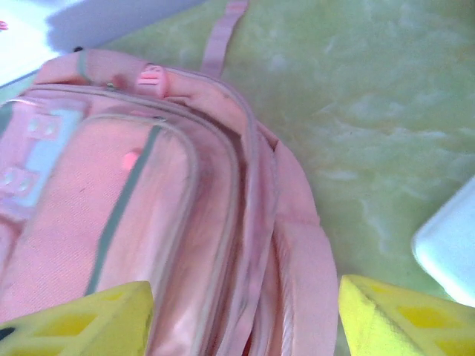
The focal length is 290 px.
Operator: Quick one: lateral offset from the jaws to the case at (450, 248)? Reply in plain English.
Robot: Estimate: 4.7 inches to the right.
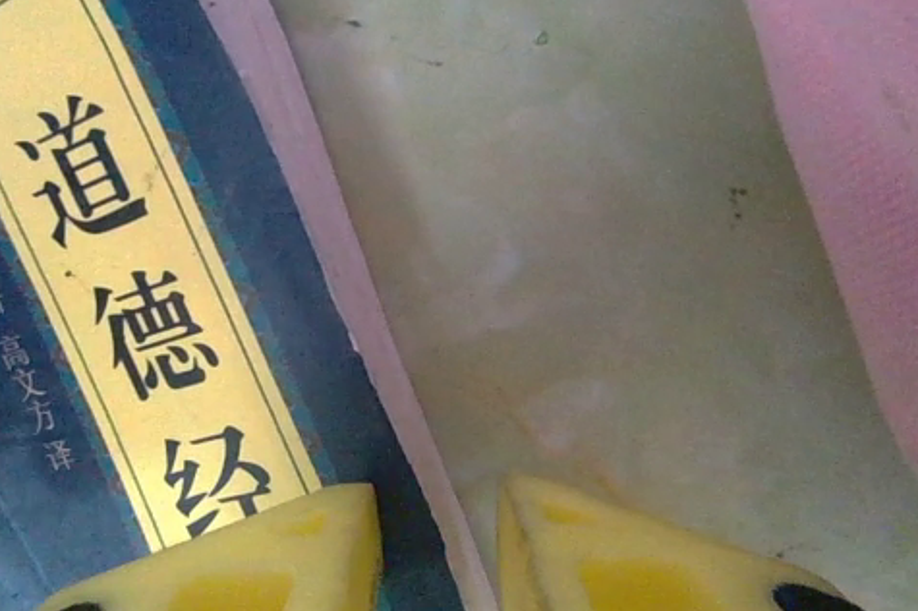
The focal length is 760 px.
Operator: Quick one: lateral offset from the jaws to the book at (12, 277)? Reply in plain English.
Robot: Estimate: 2.2 inches to the left.
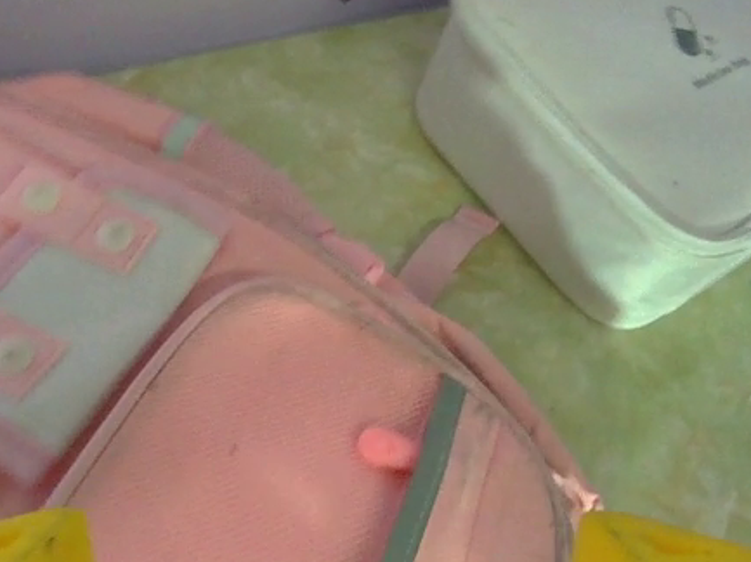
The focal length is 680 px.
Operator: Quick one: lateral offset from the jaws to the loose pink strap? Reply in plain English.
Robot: Estimate: 2.8 inches to the right.
